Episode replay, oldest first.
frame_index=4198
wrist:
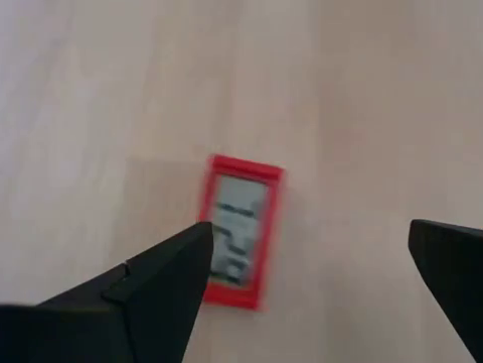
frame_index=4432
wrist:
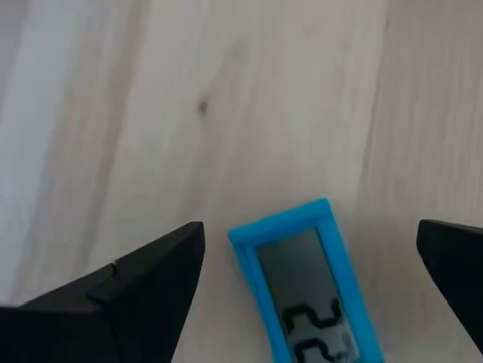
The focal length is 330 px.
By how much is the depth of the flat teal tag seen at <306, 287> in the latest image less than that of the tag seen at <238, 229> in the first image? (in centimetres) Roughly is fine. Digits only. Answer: 3
